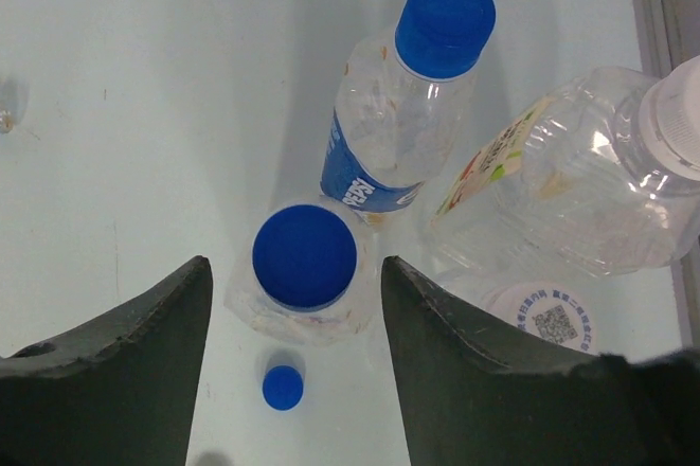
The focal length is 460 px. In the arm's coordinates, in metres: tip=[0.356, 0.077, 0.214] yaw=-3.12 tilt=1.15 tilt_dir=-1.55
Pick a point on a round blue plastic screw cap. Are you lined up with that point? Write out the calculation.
Round blue plastic screw cap: at (304, 246)
Where the gripper would land if lowered straight down: (294, 267)
Offset right in the picture ≈ 0.002 m
Offset up in the picture ≈ 0.002 m
Picture right, in the arm's axes = (cos(yaw), sin(yaw)) = (cos(-3.12), sin(-3.12)) = (-1.000, -0.022)
Picture up, in the arm's axes = (-sin(yaw), cos(yaw)) = (0.022, -1.000)
Move = offset right × picture right + offset up × picture up = 0.002 × (-1.000, -0.022) + 0.002 × (0.022, -1.000) = (-0.002, -0.002) m
Goal = tip + move = (0.356, 0.077) + (-0.002, -0.002) = (0.354, 0.075) m
Distance to move = √((-0.002)² + (-0.002)²) = 0.003 m
Lined up (within 0.02 m)? 0.003 < 0.02, so yes
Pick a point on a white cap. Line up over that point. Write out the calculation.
White cap: at (690, 110)
Where the gripper would land if lowered straight down: (294, 267)
Offset right in the picture ≈ 0.124 m
Offset up in the picture ≈ 0.045 m
Picture right, in the arm's axes = (cos(yaw), sin(yaw)) = (cos(-3.12), sin(-3.12)) = (-1.000, -0.022)
Picture up, in the arm's axes = (-sin(yaw), cos(yaw)) = (0.022, -1.000)
Move = offset right × picture right + offset up × picture up = 0.124 × (-1.000, -0.022) + 0.045 × (0.022, -1.000) = (-0.123, -0.048) m
Goal = tip + move = (0.356, 0.077) + (-0.123, -0.048) = (0.233, 0.029) m
Distance to move = √((-0.123)² + (-0.048)²) = 0.132 m
Already lined up (within 0.02 m)? 0.132 ≥ 0.02, so no
